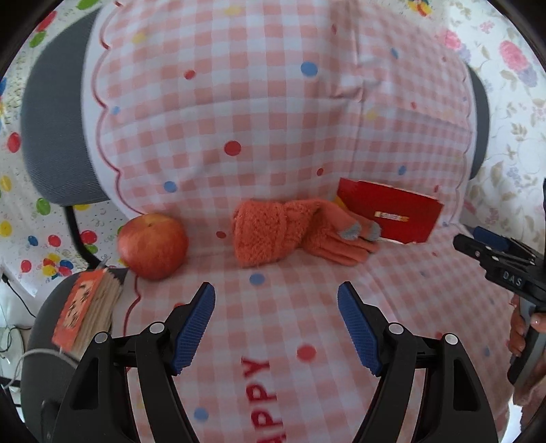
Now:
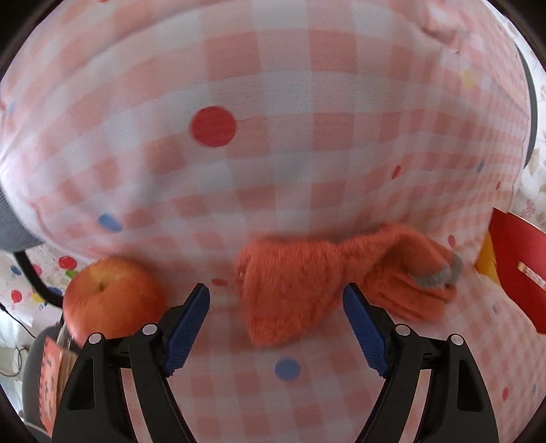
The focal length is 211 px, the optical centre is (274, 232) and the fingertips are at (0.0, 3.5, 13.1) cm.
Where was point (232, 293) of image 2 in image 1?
[228, 242]
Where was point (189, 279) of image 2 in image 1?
[202, 231]
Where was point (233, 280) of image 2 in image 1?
[229, 231]
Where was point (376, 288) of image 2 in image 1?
[317, 243]
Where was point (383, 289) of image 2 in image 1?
[322, 243]
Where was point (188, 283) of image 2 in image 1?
[201, 235]
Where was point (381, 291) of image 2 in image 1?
[321, 245]
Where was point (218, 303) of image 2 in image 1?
[218, 249]
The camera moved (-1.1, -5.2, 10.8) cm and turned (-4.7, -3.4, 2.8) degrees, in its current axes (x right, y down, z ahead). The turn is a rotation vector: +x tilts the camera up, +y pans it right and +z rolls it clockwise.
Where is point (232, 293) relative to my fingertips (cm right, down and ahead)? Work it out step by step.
Same point in image 1: (228, 242)
Lens distortion: small
With the camera's turn undone = (228, 242) rotated by (4.7, 3.4, -2.8) degrees = (241, 227)
Disparity in y = 227 - 293 = -66 px
Pixels from centre = 227 - 232 = -5 px
Depth = (focal length * move down - pixels from centre * move ahead) / disparity = (211 * (-5.2) - (-5) * 10.8) / (-66) = (-1097.2 - (-54)) / (-66) = -1043.2 / (-66) = 15.8 cm
Right of the camera ~ -3.3 cm
Down from the camera ~ 4.8 cm
From the fingertips = (right, down, depth) - fingertips = (-3.3, 4.8, 15.8) - (0.0, 3.5, 13.1) = (-3.3, 1.3, 2.7) cm
Between the fingers? no
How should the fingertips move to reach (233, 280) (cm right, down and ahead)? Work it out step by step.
Same point in image 1: (229, 231)
Lens distortion: small
With the camera's turn undone = (229, 231) rotated by (4.7, 3.4, -2.8) degrees = (241, 216)
Disparity in y = 216 - 280 = -64 px
Pixels from centre = 216 - 232 = -16 px
Depth = (focal length * move down - pixels from centre * move ahead) / disparity = (211 * (-5.2) - (-16) * 10.8) / (-64) = (-1097.2 - (-172.8)) / (-64) = -924.4 / (-64) = 14.4 cm
Right of the camera ~ -2.9 cm
Down from the camera ~ 3.5 cm
From the fingertips = (right, down, depth) - fingertips = (-2.9, 3.5, 14.4) - (0.0, 3.5, 13.1) = (-2.9, 0.0, 1.3) cm
Between the fingers? maybe
